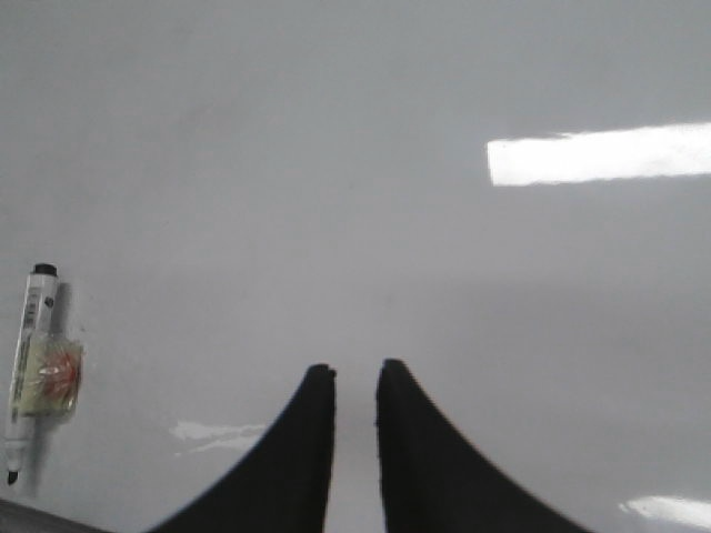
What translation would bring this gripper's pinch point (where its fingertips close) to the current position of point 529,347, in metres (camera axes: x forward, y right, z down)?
(0.141, 0.079, 0.012)

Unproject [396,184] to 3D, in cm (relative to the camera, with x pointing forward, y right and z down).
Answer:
(30.3, 2.0, -3.9)

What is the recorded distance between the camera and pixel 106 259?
1.201 ft

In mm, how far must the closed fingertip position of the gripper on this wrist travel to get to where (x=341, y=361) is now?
174

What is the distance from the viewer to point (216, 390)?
0.312 meters

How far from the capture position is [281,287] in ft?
1.027

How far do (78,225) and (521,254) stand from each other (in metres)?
0.299

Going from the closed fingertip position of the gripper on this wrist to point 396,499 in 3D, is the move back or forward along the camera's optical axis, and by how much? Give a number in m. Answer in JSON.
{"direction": "back", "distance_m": 0.025}

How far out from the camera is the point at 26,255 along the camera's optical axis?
39.4cm

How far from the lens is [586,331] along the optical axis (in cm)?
25.1

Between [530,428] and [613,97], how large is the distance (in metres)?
0.165

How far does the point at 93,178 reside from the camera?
1.275 ft

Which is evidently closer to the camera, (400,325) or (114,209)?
(400,325)

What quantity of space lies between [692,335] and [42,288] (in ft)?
1.214

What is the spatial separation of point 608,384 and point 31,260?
378 millimetres

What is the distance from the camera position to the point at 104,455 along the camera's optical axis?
32.6 cm

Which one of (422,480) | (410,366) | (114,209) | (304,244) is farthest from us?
(114,209)

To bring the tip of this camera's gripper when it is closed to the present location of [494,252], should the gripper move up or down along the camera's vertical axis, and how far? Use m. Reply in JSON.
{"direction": "up", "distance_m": 0.033}

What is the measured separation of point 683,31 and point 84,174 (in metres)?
0.380

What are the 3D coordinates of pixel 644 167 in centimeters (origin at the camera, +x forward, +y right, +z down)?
(25.8, 13.4, -4.1)

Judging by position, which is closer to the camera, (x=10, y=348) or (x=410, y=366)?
(x=410, y=366)

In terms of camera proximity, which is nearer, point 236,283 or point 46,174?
point 236,283

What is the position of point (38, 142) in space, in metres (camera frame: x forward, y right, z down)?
(0.420, -0.246, -0.086)

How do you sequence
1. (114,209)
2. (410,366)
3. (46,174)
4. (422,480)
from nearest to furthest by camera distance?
(422,480) < (410,366) < (114,209) < (46,174)

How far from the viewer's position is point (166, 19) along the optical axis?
404mm

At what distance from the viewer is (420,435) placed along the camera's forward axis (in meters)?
0.084

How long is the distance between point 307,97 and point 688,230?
8.70 inches
